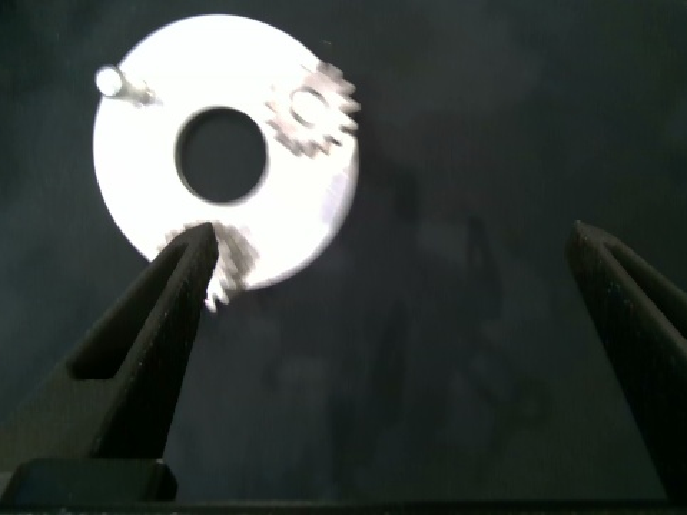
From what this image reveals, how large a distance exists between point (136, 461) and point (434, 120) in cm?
20.8

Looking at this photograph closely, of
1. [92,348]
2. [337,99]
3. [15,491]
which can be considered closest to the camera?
[15,491]

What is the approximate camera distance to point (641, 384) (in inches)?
3.64

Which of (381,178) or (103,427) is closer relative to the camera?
(103,427)

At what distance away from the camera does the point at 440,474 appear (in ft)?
0.87

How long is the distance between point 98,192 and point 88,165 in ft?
0.05

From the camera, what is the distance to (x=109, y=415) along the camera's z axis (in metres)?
0.07

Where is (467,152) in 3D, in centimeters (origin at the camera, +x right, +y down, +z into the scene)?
(6.3, -5.3, 23.4)

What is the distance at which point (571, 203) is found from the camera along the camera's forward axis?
0.23 m

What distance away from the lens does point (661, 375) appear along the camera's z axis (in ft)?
0.28

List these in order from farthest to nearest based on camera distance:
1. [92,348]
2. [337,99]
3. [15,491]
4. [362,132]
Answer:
1. [362,132]
2. [337,99]
3. [92,348]
4. [15,491]

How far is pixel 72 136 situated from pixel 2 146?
42 mm

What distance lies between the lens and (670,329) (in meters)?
0.09

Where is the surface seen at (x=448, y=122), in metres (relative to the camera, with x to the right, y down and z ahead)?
(0.053, -0.068, 0.233)

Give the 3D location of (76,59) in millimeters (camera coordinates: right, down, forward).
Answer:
(-140, -104, 244)

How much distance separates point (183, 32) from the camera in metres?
0.23

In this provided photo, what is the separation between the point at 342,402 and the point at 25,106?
0.780ft

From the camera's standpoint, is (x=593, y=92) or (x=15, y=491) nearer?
(x=15, y=491)

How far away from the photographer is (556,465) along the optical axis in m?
0.26

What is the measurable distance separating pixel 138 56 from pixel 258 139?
72mm

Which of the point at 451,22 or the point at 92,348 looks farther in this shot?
the point at 451,22

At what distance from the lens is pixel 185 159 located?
0.25 meters

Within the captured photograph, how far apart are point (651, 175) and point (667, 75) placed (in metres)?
0.05
